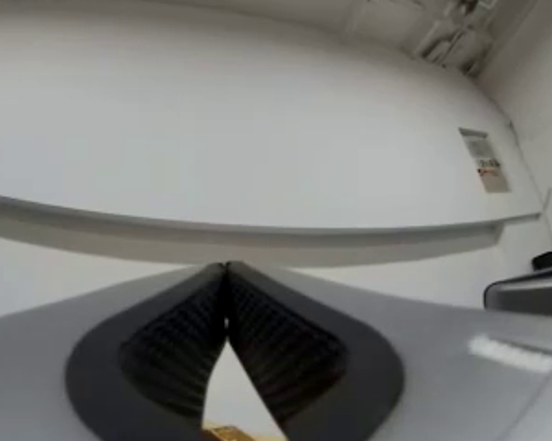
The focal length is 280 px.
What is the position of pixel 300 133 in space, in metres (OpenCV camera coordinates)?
(0.141, -0.451, 1.424)

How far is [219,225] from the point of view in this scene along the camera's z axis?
1.150 meters

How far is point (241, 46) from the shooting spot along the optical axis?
150.6 centimetres

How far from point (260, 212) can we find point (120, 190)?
0.595 meters

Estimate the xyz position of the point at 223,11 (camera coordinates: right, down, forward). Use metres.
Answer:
(-0.326, -1.471, 1.569)

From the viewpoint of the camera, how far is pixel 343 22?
1803mm

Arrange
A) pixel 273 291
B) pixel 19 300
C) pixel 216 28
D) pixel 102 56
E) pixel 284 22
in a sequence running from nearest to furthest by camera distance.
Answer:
pixel 273 291, pixel 19 300, pixel 102 56, pixel 216 28, pixel 284 22

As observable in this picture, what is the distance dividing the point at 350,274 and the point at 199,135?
1.013 meters

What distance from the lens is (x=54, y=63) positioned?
1.021 m

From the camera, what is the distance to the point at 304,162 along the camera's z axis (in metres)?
1.370

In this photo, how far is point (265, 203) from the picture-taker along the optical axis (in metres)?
1.231

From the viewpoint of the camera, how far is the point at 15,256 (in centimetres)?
90.8

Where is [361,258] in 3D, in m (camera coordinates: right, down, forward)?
(0.442, 0.203, 1.508)

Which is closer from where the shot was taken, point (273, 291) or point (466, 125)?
point (273, 291)

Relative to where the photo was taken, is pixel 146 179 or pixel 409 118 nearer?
pixel 146 179

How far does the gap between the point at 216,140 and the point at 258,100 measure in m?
0.378

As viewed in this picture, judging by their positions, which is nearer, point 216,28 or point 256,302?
point 256,302

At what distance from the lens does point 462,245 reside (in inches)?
71.36

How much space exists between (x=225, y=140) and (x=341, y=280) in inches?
34.80

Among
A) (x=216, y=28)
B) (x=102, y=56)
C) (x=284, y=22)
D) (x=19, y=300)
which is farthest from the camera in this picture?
(x=284, y=22)

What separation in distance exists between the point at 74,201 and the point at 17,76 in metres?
0.862

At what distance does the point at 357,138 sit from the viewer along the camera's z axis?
5.098ft

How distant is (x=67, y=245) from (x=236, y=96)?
1115 mm
